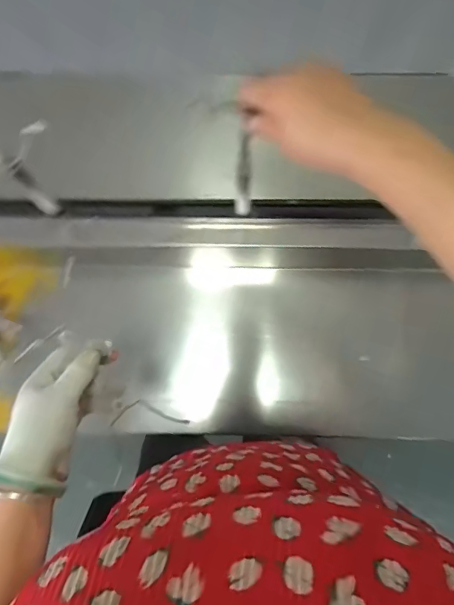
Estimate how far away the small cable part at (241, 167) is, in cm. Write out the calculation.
Edge pixels: (244, 129), (242, 216)
Real span ~ 10.0 cm
Span in pixels = sqrt((244 - 242)**2 + (216 - 129)**2) = 87 px
Focal length ~ 450 px
Depth = focal length * real span / span in pixels = 450 * 10.0 / 87 = 51.7 cm
